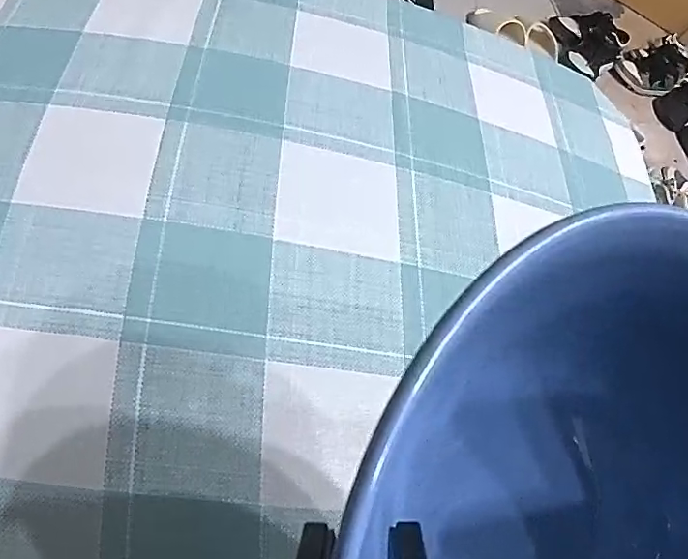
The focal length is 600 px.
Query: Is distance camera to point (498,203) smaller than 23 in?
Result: Yep.
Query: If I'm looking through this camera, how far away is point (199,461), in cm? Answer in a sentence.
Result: Point (199,461) sits 25.8 cm from the camera.
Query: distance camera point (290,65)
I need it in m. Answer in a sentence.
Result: From the lens, point (290,65) is about 0.406 m away.
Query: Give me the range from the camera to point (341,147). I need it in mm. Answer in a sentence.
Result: In this image, the depth of point (341,147) is roughly 382 mm.
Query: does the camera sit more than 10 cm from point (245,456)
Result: Yep.
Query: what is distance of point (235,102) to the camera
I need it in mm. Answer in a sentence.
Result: Looking through the camera, point (235,102) is about 372 mm away.
